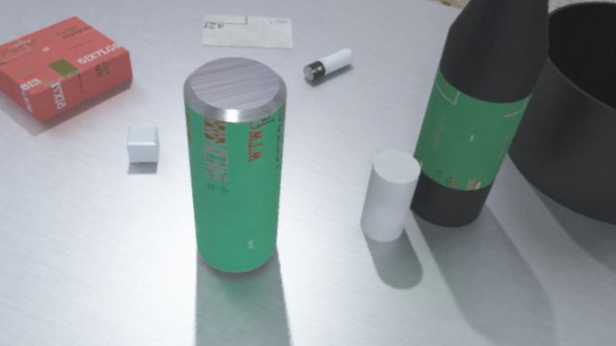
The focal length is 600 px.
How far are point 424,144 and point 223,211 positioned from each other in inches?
5.70

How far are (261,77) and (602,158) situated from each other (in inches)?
9.91

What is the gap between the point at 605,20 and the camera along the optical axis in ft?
1.644

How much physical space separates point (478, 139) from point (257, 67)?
145 mm

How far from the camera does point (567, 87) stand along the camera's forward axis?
1.327 feet

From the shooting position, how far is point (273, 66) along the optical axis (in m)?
0.549

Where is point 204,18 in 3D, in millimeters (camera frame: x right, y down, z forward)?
(-102, -153, 595)

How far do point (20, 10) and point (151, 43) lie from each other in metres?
0.134

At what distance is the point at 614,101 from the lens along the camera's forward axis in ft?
1.797

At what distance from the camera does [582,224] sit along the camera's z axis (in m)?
0.440

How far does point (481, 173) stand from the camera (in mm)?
389

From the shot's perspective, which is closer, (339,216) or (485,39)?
(485,39)

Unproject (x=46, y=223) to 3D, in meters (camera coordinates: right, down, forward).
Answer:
(-0.173, 0.033, 0.404)

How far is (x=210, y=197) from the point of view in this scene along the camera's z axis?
1.104 ft

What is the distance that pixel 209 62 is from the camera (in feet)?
1.045

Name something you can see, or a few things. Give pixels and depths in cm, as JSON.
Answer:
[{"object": "cylinder", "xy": [389, 195], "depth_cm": 38.1}, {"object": "cube", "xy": [143, 143], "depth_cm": 43.6}, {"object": "card", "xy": [247, 32], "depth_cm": 58.4}, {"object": "battery", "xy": [328, 64], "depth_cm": 53.7}]
